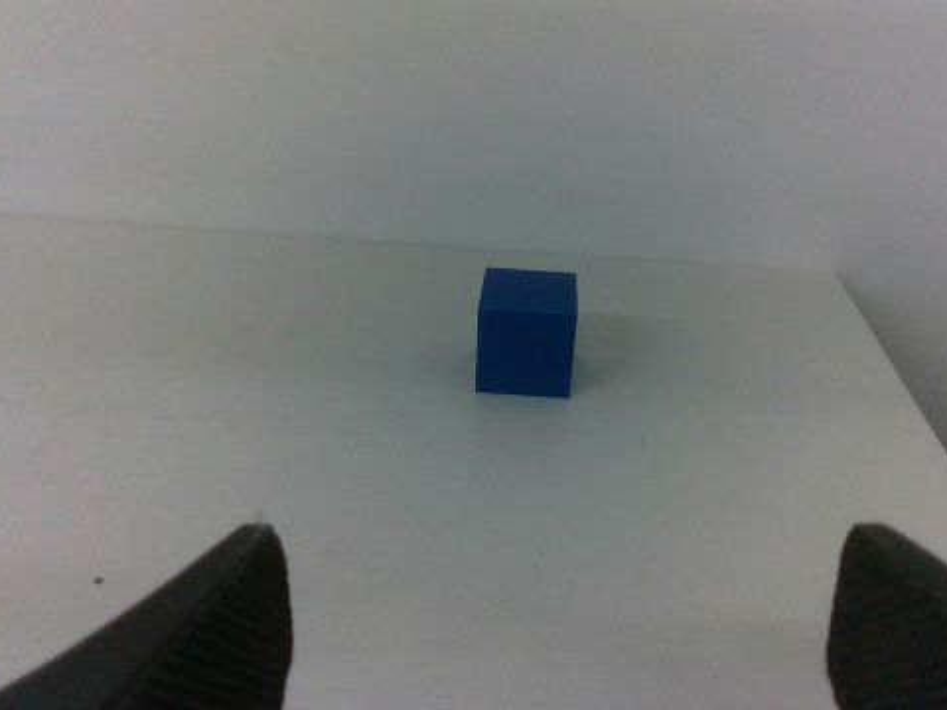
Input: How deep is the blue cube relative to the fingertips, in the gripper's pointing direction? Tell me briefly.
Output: 334 mm in the pointing direction.
